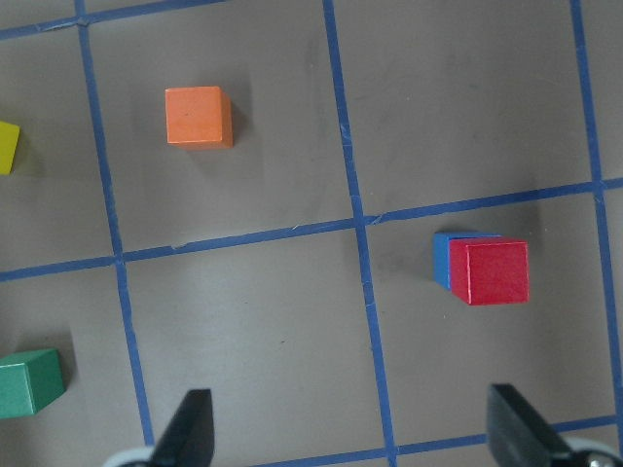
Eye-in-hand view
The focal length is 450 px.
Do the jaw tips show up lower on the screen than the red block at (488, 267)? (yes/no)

yes

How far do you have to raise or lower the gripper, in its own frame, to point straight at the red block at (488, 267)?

0.01 m up

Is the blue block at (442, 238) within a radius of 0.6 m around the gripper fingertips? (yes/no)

yes

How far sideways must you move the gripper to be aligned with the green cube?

0.28 m left

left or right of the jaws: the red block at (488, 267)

right

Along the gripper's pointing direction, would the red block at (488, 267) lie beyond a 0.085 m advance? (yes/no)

yes

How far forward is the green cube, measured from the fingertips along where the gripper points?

0.25 m

